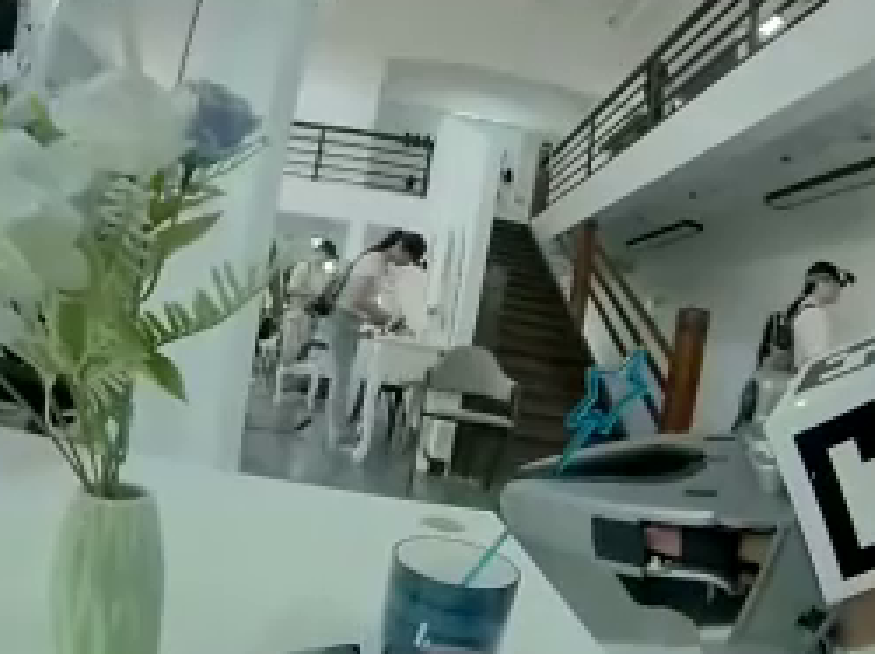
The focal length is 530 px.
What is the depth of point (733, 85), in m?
2.812
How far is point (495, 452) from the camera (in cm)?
301.0
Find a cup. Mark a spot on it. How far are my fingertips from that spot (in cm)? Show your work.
Where the fingertips would meet: at (404, 639), depth ~ 11.0 cm
Cup: at (453, 596), depth ~ 28.2 cm
Ahead = object depth - fingertip depth = 28.2 - 11.0 = 17.2 cm
Right of the fingertips ~ 3.9 cm
Down from the fingertips ~ 5.8 cm
Distance = sqrt(ahead**2 + right**2 + down**2) = sqrt(17.2**2 + 3.9**2 + 5.8**2) = 18.6 cm
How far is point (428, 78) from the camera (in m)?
6.722
